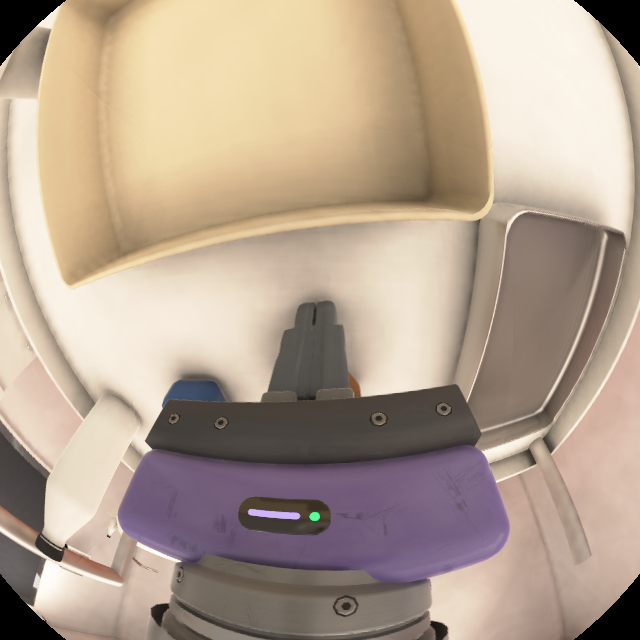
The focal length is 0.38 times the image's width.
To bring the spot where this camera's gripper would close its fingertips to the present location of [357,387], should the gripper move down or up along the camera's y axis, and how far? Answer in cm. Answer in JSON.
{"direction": "down", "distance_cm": 4.7}

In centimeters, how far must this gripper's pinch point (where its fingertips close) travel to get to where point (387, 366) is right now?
6.3

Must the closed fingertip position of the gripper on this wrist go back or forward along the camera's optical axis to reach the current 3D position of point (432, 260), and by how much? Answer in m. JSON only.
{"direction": "back", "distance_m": 0.021}

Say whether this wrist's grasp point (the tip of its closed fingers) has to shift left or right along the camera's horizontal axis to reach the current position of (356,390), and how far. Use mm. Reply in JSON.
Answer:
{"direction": "right", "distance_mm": 26}

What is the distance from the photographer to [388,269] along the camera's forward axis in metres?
0.137

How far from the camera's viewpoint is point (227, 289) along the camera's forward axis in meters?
0.146

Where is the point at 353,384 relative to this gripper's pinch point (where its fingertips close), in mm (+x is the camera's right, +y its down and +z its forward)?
(24, 43, 11)

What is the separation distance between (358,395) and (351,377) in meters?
0.014

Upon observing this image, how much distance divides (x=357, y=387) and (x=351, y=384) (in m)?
0.011

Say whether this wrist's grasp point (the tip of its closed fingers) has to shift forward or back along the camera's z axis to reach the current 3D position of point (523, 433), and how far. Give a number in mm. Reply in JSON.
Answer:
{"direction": "forward", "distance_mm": 36}

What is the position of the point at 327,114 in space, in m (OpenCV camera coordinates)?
(0.004, -0.101, 0.092)

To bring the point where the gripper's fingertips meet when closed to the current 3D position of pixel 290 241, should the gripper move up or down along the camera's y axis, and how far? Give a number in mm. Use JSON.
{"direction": "up", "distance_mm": 44}

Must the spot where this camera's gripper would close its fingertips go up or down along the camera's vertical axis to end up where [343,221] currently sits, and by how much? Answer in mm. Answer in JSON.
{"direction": "up", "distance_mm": 30}

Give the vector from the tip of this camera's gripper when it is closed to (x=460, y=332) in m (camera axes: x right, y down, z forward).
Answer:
(0.101, 0.008, 0.003)

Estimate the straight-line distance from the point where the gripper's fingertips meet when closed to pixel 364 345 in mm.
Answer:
36

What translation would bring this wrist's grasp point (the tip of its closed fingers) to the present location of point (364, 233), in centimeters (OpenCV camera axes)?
(2.5, -4.8, -2.7)

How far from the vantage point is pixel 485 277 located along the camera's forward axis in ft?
0.388

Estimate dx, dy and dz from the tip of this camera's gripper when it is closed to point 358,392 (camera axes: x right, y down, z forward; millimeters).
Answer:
(27, 49, 11)

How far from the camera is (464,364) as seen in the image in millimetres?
154
